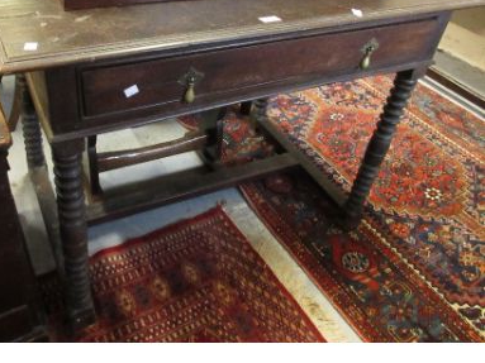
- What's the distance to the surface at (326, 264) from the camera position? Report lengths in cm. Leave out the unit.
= 204.0
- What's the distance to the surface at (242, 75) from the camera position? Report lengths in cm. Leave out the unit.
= 147.9
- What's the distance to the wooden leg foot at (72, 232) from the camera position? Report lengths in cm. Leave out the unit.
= 156.8
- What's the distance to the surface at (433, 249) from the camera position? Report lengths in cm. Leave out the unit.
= 214.2
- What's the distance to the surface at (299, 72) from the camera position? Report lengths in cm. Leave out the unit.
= 156.2
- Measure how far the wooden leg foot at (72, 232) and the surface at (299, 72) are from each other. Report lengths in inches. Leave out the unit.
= 26.0
